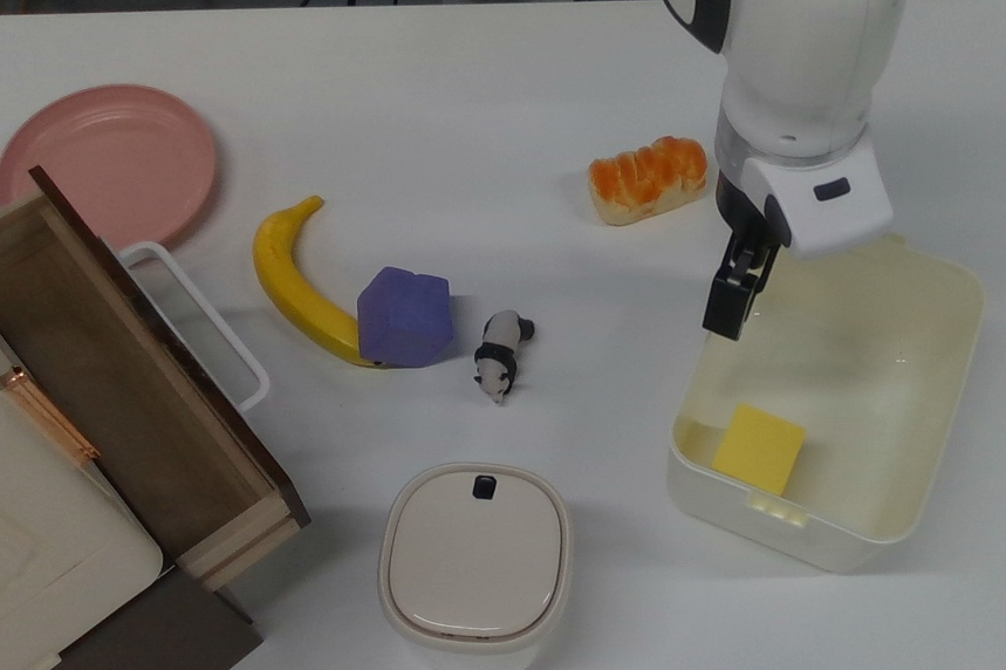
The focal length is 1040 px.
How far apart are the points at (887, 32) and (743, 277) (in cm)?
21.1
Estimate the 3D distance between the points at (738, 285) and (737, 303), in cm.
1.7
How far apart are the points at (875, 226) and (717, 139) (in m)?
0.112
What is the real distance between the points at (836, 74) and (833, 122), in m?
0.046
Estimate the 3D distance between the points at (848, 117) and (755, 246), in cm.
13.3
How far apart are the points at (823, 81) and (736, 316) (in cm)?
21.3
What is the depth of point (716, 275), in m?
0.708
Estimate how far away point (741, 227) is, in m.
0.696
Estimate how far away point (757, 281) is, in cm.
74.4
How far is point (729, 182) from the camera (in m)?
0.673
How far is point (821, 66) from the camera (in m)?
0.538
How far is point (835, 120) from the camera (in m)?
0.586
